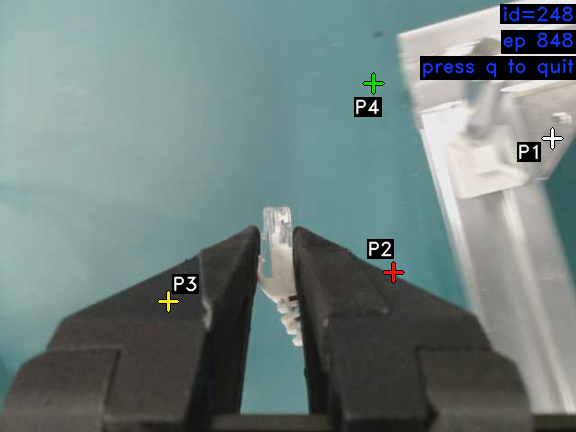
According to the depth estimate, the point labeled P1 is 7.4 inches from the camera.
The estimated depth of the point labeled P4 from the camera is 9.0 inches.
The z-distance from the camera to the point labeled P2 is 8.7 inches.
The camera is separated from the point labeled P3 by 3.5 inches.
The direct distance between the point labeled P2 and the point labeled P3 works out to 5.7 inches.
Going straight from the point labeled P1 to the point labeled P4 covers 2.8 inches.
